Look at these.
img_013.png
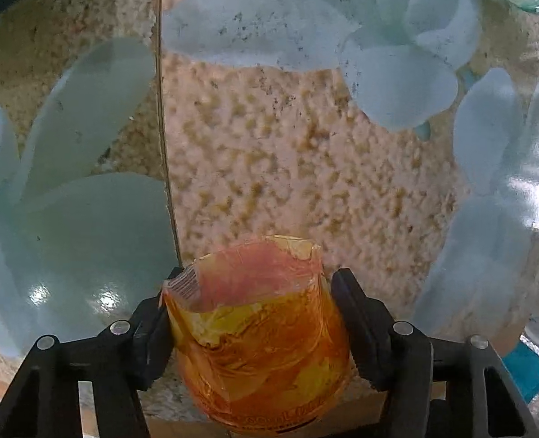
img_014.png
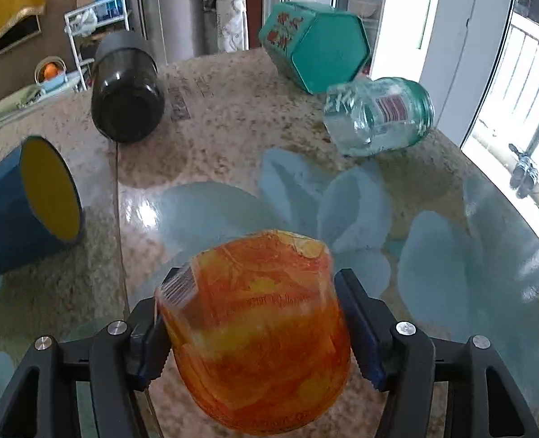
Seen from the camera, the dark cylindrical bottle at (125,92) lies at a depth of 17.8 centimeters.
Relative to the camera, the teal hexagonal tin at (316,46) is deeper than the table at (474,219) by 5.7 centimeters.
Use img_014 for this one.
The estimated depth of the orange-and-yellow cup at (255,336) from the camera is 7.4 centimeters.
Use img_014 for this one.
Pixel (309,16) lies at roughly 21.3 centimeters from the camera.
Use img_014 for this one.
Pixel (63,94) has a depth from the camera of 102.1 centimeters.
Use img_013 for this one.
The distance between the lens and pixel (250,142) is 11.0 centimeters.
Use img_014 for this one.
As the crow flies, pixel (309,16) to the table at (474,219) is 23.5 centimeters.
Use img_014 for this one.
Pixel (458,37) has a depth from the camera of 38.1 centimeters.
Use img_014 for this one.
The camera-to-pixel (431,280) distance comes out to 14.8 centimeters.
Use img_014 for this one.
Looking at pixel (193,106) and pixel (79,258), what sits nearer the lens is pixel (79,258).
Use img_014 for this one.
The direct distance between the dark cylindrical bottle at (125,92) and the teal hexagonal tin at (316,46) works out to 18.6 centimeters.
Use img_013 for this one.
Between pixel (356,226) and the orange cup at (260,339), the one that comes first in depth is the orange cup at (260,339).
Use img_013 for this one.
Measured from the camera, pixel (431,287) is 14.4 centimeters away.
